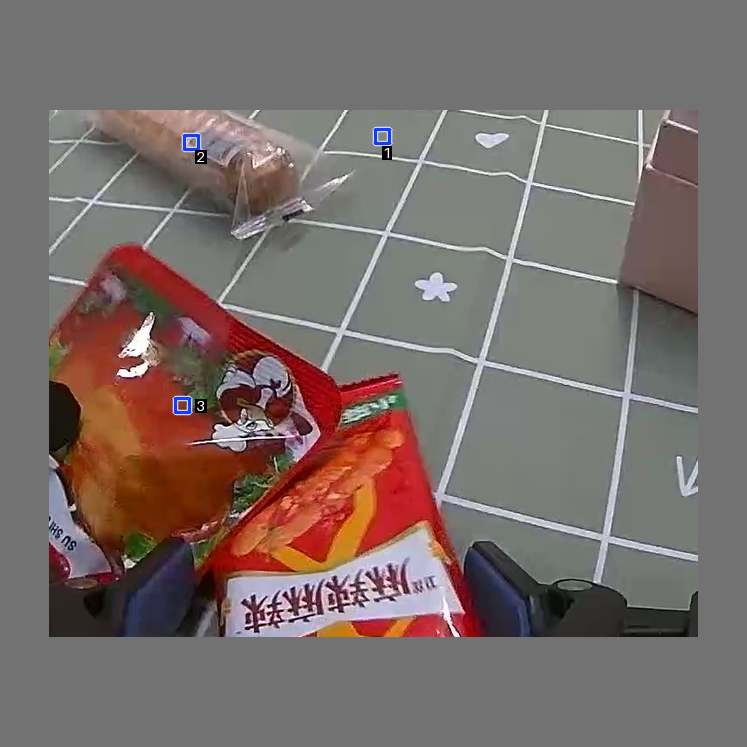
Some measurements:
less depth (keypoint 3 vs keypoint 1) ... keypoint 3
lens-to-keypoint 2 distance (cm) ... 25.5
